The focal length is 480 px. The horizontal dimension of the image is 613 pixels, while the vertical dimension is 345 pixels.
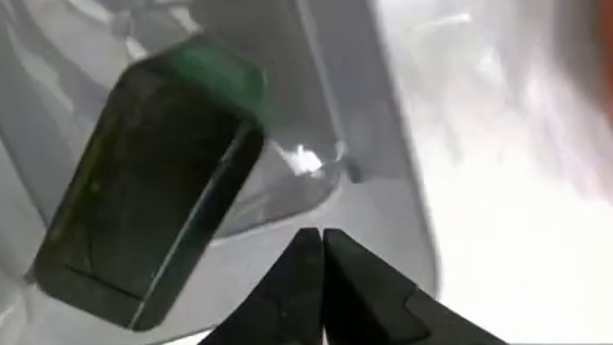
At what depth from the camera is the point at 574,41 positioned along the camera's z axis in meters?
0.18

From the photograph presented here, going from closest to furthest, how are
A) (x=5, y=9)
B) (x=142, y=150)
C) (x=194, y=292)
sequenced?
(x=142, y=150), (x=5, y=9), (x=194, y=292)

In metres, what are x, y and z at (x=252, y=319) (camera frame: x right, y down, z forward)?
(-0.007, 0.020, 0.065)

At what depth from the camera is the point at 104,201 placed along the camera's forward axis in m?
0.09

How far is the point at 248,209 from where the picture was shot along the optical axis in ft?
0.62

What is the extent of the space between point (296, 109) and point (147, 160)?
9.7 cm

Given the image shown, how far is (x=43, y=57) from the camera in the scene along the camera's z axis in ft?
0.55

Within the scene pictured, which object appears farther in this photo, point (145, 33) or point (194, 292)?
point (194, 292)

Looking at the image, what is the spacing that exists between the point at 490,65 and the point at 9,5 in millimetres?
175

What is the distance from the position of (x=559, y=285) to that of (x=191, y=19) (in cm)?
18.8

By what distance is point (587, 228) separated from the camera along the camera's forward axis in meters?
0.20

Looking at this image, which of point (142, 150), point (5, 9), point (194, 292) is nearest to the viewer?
point (142, 150)

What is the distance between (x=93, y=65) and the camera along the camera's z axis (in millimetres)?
169

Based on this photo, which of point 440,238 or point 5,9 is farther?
point 440,238

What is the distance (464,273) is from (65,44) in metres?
0.18

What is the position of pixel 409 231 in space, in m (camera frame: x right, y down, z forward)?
(0.042, 0.024, 0.198)

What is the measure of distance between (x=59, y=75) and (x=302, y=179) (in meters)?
0.10

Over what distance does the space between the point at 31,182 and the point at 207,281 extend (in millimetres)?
80

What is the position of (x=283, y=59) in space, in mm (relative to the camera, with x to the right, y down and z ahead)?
(-9, -41, 174)

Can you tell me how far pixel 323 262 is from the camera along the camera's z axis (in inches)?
3.44

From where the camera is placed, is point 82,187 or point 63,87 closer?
point 82,187

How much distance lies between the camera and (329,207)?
19.2 centimetres

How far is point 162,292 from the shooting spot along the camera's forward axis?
0.10 meters
